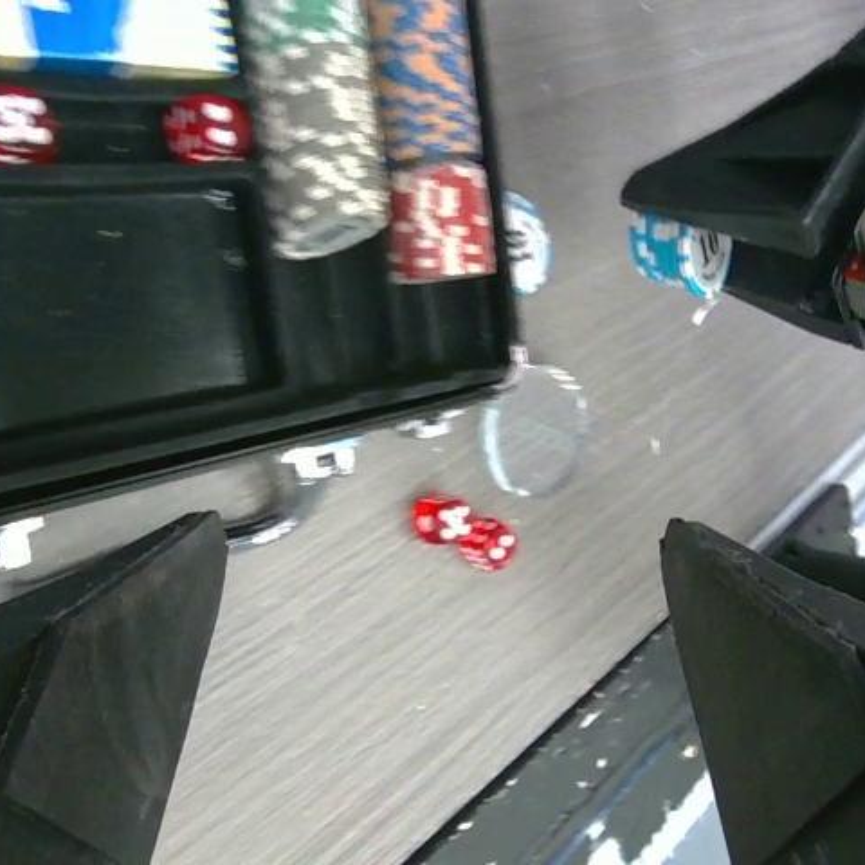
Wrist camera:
the red die at (208, 125) range from camera: 24cm
